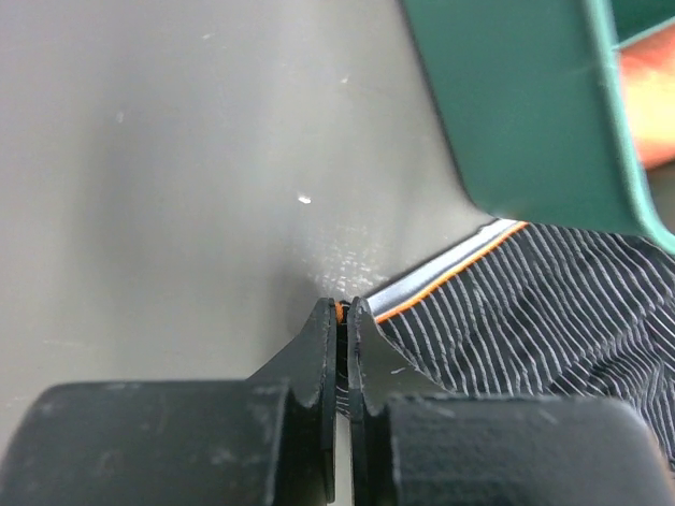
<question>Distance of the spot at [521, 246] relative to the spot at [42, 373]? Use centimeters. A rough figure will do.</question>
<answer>Roughly 20 centimeters in a straight line.</answer>
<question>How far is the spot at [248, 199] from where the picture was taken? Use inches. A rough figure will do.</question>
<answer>6 inches or so.</answer>
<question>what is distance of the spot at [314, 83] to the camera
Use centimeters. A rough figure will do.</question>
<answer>Approximately 16 centimeters.</answer>
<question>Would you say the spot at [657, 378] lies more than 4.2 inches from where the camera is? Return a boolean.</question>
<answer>true</answer>
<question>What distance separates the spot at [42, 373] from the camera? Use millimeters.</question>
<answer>136 millimeters or so.</answer>
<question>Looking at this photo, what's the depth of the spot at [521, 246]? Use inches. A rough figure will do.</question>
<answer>8 inches, roughly.</answer>
